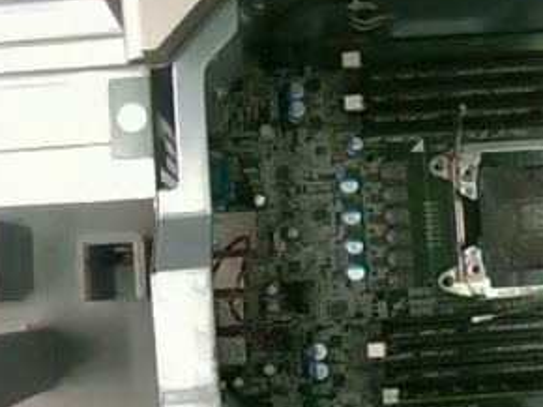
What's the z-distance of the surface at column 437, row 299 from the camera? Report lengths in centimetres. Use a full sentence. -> The surface at column 437, row 299 lies at roughly 35.4 centimetres from the camera.
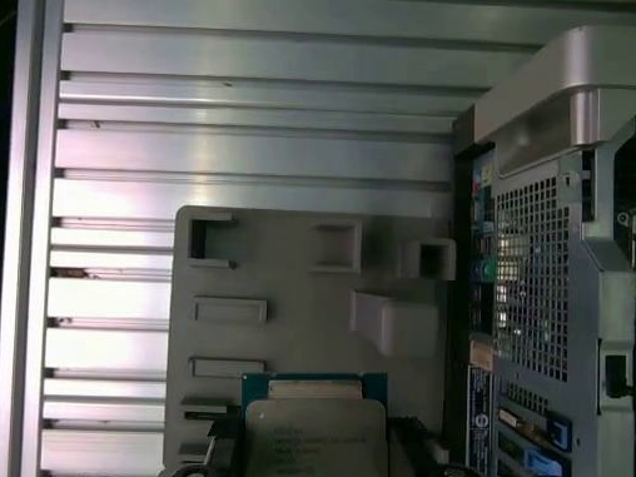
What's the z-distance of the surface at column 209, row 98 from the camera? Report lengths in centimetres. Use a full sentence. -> The surface at column 209, row 98 lies at roughly 39.8 centimetres from the camera.
